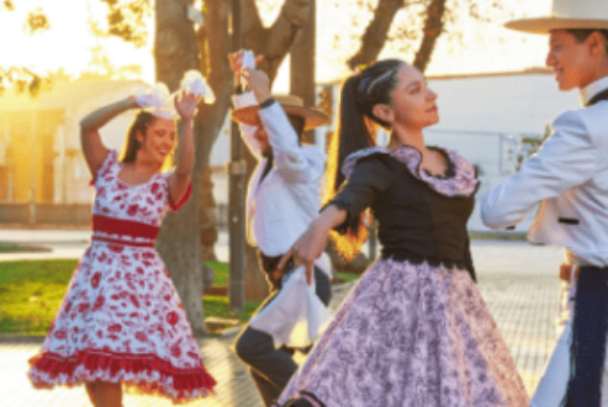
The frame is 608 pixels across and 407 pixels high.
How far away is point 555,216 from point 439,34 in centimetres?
2248

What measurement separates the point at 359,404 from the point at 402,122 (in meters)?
0.96

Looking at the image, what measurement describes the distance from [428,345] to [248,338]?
122 inches

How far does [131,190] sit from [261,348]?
1147 mm

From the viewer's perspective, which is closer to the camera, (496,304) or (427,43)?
(496,304)

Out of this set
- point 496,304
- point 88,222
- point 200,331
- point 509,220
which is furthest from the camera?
point 88,222

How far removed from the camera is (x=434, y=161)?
15.5 feet

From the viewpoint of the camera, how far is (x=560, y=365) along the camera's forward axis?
4.40 m

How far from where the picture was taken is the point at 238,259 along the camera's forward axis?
60.2ft

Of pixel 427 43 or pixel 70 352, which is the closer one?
pixel 70 352

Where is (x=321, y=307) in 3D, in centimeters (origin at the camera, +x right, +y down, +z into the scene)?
(7, 39, 525)

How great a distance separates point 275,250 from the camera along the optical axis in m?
7.42

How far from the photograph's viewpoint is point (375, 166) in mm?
4572

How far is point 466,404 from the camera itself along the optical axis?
14.4 feet

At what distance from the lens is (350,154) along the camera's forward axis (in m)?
4.71

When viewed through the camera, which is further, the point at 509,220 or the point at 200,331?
the point at 200,331

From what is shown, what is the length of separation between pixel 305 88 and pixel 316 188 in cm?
1608

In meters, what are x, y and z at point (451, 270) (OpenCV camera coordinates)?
(0.48, 0.22, 4.62)

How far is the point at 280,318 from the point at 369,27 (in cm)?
2104

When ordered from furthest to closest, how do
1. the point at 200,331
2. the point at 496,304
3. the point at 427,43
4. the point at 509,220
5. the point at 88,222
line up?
the point at 88,222
the point at 427,43
the point at 496,304
the point at 200,331
the point at 509,220

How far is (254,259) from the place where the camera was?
2122cm

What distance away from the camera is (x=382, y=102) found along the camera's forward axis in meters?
4.73

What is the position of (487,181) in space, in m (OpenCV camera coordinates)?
(10.28, -1.25, 79.13)
